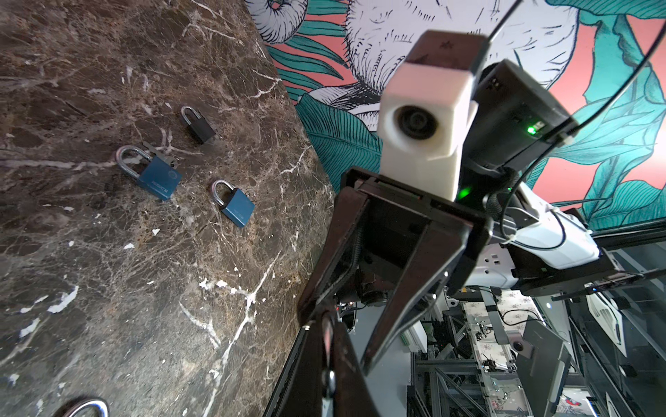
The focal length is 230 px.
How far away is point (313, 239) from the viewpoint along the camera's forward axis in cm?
52.2

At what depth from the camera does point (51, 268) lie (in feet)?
0.61

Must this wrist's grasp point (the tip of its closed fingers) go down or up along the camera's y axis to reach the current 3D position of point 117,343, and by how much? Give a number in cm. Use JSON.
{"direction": "down", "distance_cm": 6.7}

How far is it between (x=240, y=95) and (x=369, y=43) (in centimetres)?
35.4

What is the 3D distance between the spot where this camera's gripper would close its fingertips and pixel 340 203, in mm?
77

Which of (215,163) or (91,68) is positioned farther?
(215,163)

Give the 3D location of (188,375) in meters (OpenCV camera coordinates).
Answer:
(-0.144, 0.172, 0.246)

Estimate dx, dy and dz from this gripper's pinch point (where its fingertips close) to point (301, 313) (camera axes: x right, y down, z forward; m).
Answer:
(-0.012, 0.003, 0.026)

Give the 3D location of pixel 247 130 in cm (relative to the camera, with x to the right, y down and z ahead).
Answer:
(-14.8, -12.2, 43.8)

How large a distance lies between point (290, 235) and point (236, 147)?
17.9cm

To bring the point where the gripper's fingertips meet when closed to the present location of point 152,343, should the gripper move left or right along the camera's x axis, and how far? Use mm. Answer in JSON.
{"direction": "left", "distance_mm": 168}

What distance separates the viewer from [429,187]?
0.492 feet

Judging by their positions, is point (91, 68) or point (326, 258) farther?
point (91, 68)

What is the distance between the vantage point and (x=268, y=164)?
0.46 metres

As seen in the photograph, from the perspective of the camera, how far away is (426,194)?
154mm

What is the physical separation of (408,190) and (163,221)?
0.27 meters

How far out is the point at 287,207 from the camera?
0.48 meters

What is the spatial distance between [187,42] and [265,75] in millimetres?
195

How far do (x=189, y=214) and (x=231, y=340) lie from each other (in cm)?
15.8

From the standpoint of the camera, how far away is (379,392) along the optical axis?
0.57 metres

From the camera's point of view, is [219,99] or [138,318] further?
[219,99]

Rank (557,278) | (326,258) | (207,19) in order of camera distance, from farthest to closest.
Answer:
(207,19) → (557,278) → (326,258)

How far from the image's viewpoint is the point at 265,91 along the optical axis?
1.729 feet

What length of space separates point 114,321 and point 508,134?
1.156 ft

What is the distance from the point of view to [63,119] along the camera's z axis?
219 mm

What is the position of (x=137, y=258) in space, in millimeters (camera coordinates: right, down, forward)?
(-191, 55, 237)

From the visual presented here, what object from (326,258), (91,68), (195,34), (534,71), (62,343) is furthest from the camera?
(534,71)
